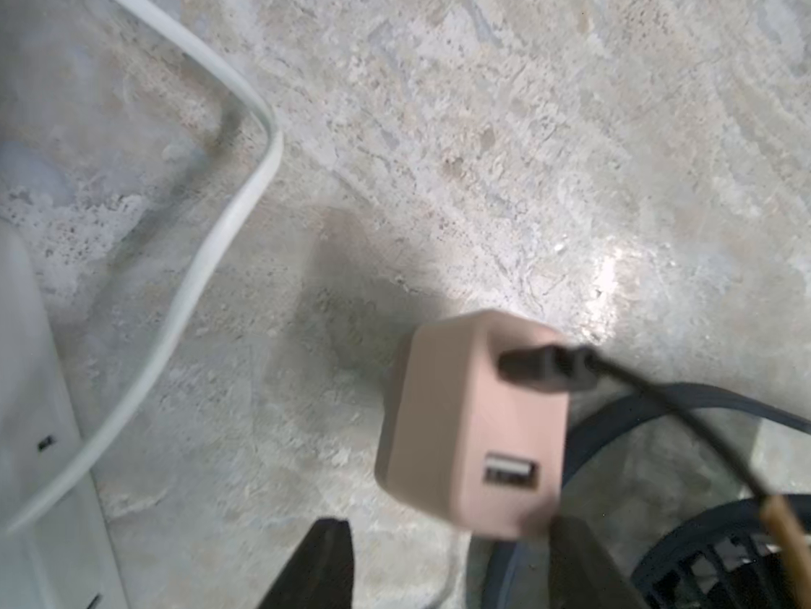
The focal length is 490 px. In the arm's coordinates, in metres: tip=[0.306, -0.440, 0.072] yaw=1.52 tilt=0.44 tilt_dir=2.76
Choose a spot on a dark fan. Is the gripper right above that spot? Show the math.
Dark fan: at (734, 581)
Going straight down, the gripper lands at: (422, 419)
Gap right in the picture ≈ 0.078 m
Gap up in the picture ≈ -0.029 m
Picture right, in the arm's axes = (cos(yaw), sin(yaw)) = (cos(1.52), sin(1.52)) = (0.051, 0.999)
Picture up, in the arm's axes = (-sin(yaw), cos(yaw)) = (-0.999, 0.051)
Move = gap right × picture right + gap up × picture up = 0.078 × (0.051, 0.999) + (-0.029) × (-0.999, 0.051) = (0.033, 0.076) m
Goal = tip + move = (0.306, -0.440) + (0.033, 0.076) = (0.339, -0.364) m
Length of the move = √(0.033² + 0.076²) = 0.083 m
Lined up (within 0.02 m)? 0.083 ≥ 0.02, so no
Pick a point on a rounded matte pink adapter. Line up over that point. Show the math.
Rounded matte pink adapter: at (463, 426)
Going straight down, the gripper lands at: (422, 419)
Gap right in the picture ≈ 0.003 m
Gap up in the picture ≈ 0.021 m
Picture right, in the arm's axes = (cos(yaw), sin(yaw)) = (cos(1.52), sin(1.52)) = (0.051, 0.999)
Picture up, in the arm's axes = (-sin(yaw), cos(yaw)) = (-0.999, 0.051)
Move = gap right × picture right + gap up × picture up = 0.003 × (0.051, 0.999) + 0.021 × (-0.999, 0.051) = (-0.021, 0.004) m
Goal = tip + move = (0.306, -0.440) + (-0.021, 0.004) = (0.285, -0.436) m
Length of the move = √((-0.021)² + 0.004²) = 0.021 m
Lined up before moving (within 0.02 m)? 0.021 ≥ 0.02, so no
